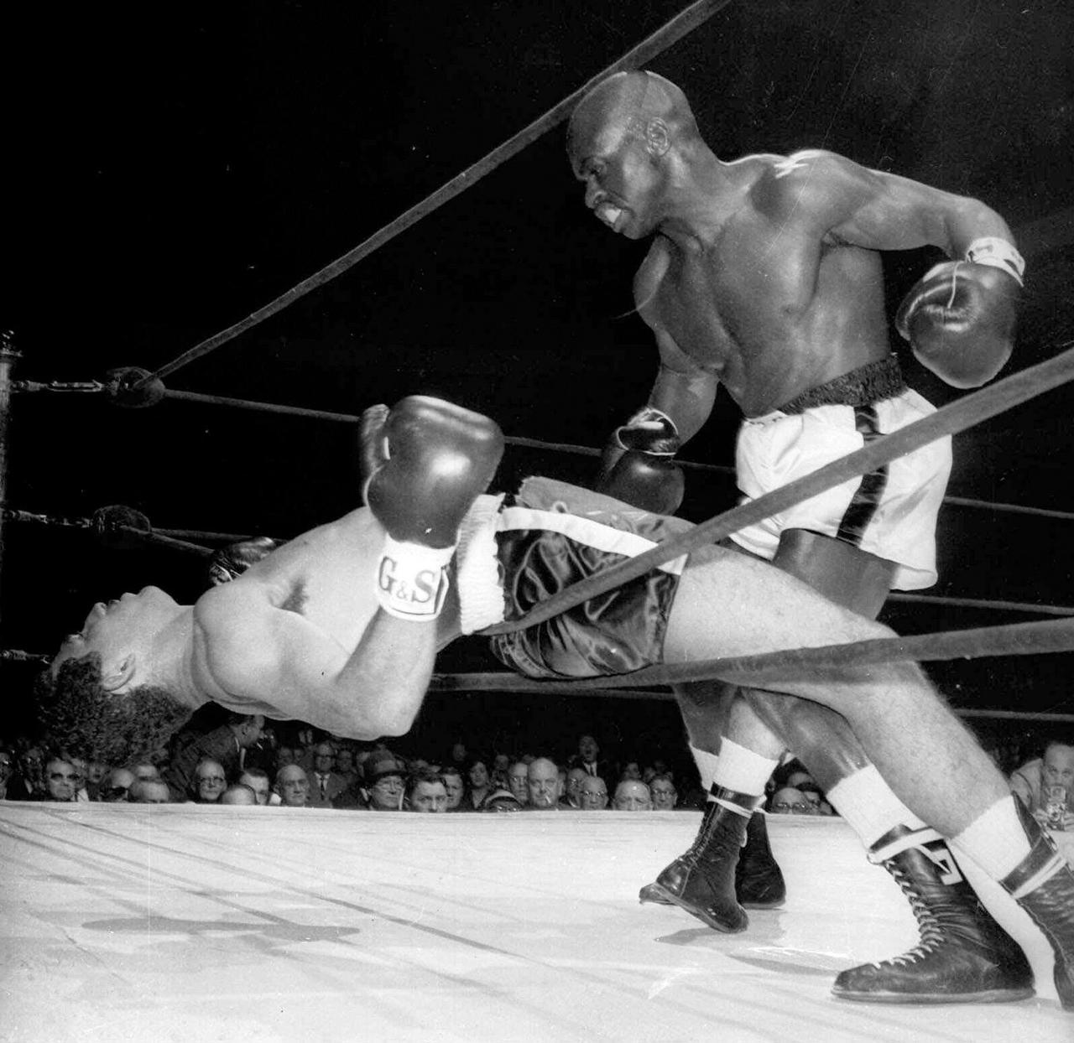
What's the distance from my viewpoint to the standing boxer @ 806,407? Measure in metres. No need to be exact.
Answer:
Relative to the camera, the standing boxer @ 806,407 sits at a depth of 3.5 m.
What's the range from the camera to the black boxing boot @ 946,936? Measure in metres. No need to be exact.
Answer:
The black boxing boot @ 946,936 lies at roughly 3.0 m from the camera.
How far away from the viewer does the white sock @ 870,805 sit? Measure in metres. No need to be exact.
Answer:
The camera is separated from the white sock @ 870,805 by 3.1 m.
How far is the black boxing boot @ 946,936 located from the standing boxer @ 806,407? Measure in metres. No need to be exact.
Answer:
Between the black boxing boot @ 946,936 and the standing boxer @ 806,407, the distance is 1.0 m.
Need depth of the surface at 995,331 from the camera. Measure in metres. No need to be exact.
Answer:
The range from the camera to the surface at 995,331 is 2.9 m.
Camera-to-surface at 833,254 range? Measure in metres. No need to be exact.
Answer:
The z-distance from the camera to the surface at 833,254 is 3.5 m.
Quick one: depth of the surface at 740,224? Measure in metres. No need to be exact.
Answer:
The camera is separated from the surface at 740,224 by 3.5 m.
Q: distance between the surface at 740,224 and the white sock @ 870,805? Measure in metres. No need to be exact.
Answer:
The real-world distance between the surface at 740,224 and the white sock @ 870,805 is approximately 1.1 m.
